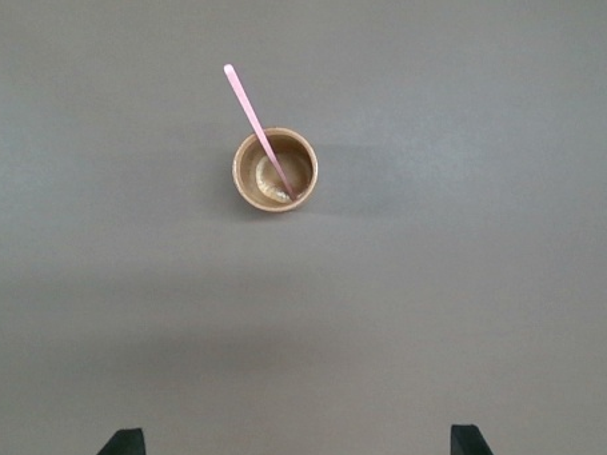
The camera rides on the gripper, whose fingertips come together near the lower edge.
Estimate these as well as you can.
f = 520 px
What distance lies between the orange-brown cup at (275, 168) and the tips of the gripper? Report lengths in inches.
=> 16.1
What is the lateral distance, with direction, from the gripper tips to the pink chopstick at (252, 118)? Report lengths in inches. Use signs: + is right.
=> -2.3
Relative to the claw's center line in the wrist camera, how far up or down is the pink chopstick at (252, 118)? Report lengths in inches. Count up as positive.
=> 5.5
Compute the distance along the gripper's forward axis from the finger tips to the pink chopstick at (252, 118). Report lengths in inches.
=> 12.5
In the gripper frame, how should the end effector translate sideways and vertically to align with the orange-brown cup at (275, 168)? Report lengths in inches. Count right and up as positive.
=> -1.8, 3.8
